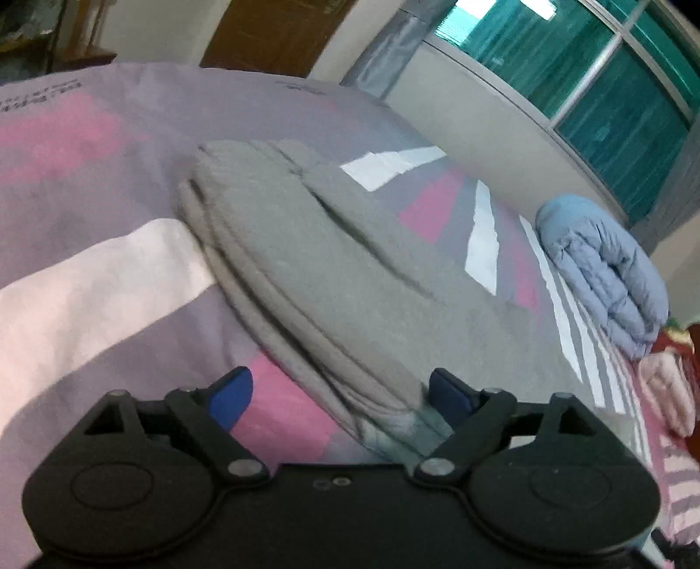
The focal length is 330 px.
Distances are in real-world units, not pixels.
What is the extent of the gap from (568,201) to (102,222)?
44.27 inches

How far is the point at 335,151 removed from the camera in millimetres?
399

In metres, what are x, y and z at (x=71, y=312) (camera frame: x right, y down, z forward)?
(-0.121, 0.009, 0.103)

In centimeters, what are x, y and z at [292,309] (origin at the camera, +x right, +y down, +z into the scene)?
(-2.6, 0.8, 15.2)

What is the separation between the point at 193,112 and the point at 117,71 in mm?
148

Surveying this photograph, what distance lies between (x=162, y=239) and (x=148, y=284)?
0.03 metres

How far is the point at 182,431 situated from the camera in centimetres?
7.2

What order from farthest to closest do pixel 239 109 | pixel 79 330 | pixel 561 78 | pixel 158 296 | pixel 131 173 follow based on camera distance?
pixel 561 78 → pixel 239 109 → pixel 131 173 → pixel 158 296 → pixel 79 330

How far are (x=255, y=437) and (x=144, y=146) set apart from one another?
0.23 m

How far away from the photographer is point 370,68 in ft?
4.03

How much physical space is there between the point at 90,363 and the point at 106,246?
6.8cm

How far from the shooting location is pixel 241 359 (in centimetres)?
14.6

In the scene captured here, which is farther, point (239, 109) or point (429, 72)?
point (429, 72)

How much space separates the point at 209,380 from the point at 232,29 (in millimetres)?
2156

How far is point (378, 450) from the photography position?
143 millimetres

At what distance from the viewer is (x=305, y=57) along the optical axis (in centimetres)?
138.8

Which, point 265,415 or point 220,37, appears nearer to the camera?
point 265,415

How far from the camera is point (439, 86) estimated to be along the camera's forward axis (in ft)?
4.29

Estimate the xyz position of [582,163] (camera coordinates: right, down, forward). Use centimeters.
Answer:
(120.8, -66.8, 123.7)

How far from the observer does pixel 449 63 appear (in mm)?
1232

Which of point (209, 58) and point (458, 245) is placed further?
point (209, 58)

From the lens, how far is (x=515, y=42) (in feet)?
3.61

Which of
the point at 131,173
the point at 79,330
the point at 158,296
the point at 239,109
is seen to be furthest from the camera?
the point at 239,109
